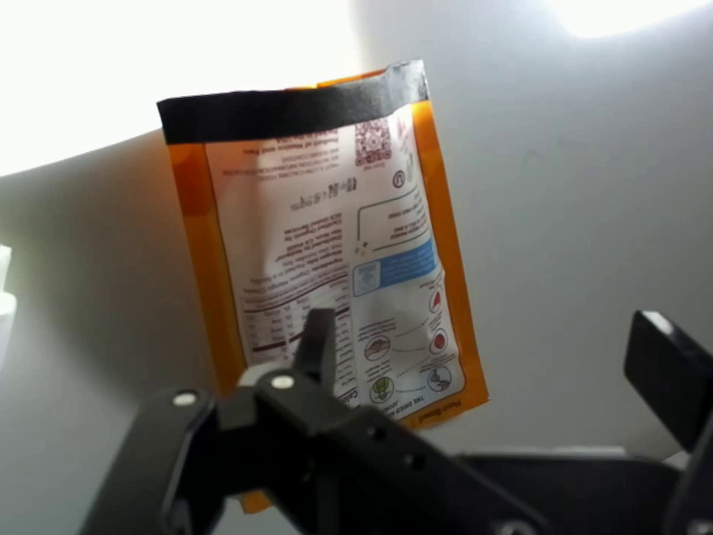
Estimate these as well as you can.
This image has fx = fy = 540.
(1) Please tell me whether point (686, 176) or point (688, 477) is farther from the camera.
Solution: point (686, 176)
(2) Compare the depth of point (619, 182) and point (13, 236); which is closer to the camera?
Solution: point (13, 236)
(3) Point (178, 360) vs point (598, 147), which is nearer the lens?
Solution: point (178, 360)
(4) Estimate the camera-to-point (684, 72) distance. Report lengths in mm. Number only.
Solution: 376
